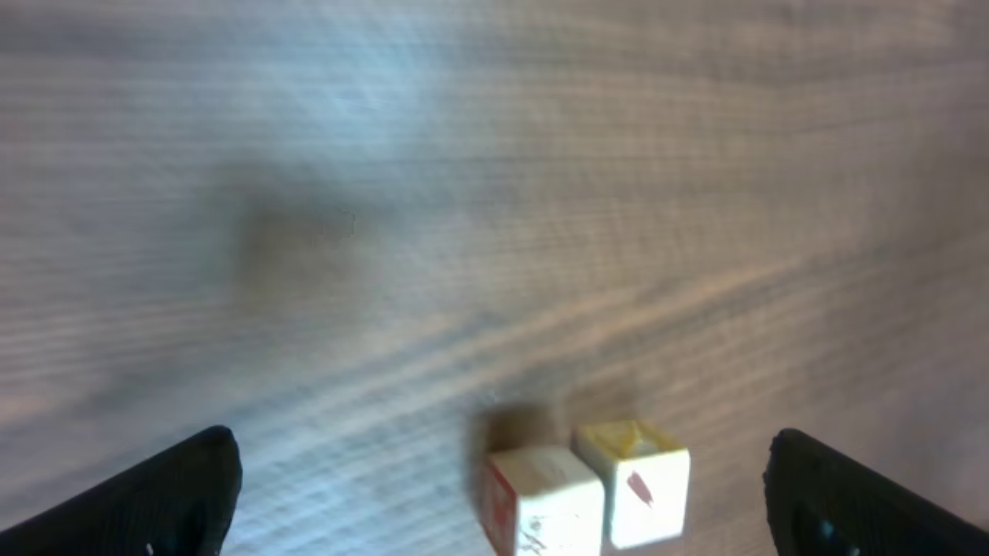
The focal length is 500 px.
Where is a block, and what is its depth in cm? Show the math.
Pixel: (541, 487)
Opposite edges: (482, 501), (603, 501)
Span in the image = 603 - 482 = 121 px
Real span ~ 4.2 cm
Depth = focal length * real span / span in the image = 500 * 4.2 / 121 = 17.4 cm
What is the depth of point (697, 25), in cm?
18.5
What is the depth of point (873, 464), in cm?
26.2
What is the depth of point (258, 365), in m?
0.147
